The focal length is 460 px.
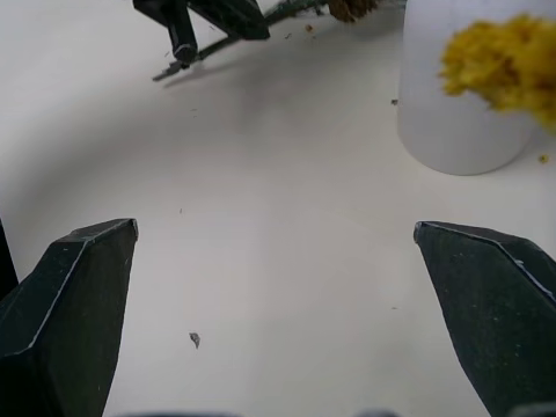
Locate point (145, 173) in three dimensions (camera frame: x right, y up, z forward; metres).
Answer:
(-0.092, 0.025, 0.310)

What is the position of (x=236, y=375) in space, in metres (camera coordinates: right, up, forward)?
(-0.022, -0.088, 0.241)

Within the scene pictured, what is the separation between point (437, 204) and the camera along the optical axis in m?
0.280

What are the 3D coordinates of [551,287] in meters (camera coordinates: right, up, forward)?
(0.040, -0.012, 0.070)

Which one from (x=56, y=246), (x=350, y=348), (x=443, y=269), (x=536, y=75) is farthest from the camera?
(x=350, y=348)

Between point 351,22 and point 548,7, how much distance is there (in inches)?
6.34

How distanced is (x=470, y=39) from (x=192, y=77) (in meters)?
0.212

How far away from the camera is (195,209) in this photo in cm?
29.2

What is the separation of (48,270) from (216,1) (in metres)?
0.252

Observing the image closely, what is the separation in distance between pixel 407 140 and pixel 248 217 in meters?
0.109

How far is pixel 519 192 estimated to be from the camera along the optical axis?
27.7cm

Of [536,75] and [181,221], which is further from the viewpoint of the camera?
[181,221]

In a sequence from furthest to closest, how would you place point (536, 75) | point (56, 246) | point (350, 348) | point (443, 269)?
point (350, 348) > point (536, 75) > point (443, 269) > point (56, 246)

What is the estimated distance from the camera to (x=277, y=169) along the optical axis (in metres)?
0.301

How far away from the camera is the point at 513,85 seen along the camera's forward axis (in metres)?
0.185

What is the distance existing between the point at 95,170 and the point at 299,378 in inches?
7.72

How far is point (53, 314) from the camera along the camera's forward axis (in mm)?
60

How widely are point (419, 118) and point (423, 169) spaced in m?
0.040

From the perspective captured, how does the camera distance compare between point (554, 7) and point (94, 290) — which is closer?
point (94, 290)

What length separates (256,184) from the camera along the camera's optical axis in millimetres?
297

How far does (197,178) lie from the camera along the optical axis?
30.3 centimetres

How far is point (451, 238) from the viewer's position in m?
0.094

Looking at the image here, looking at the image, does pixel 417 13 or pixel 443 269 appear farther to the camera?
pixel 417 13
